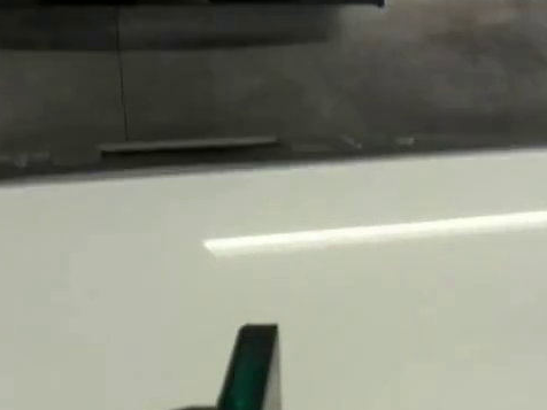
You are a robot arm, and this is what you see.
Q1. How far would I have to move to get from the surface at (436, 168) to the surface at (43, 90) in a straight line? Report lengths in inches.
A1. Estimated: 43.0 in.

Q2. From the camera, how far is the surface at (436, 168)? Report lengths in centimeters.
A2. Somewhere near 51.3 cm.

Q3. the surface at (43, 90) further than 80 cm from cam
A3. yes

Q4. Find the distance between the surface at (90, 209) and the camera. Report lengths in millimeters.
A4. The depth is 472 mm.

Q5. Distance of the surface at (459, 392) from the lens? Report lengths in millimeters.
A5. Depth: 524 mm.

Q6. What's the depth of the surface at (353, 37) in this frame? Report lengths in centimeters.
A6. Depth: 157.9 cm.

